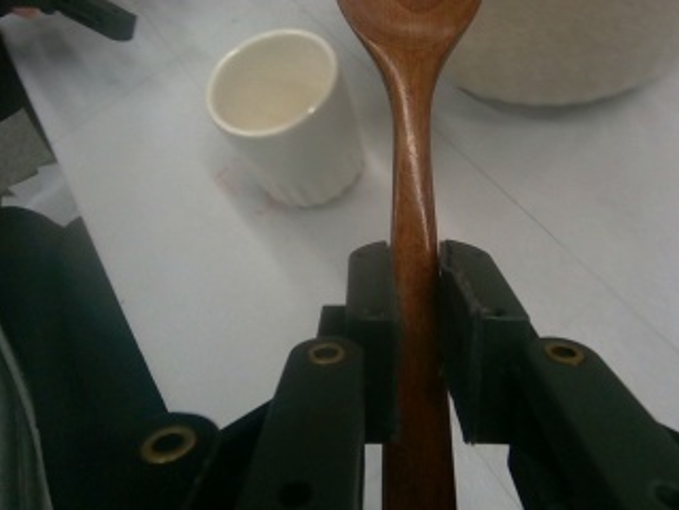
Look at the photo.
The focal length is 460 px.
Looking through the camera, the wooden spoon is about 4.7 inches away.
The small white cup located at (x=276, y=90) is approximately 2.3 inches in width.
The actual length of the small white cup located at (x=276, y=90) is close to 3.3 inches.
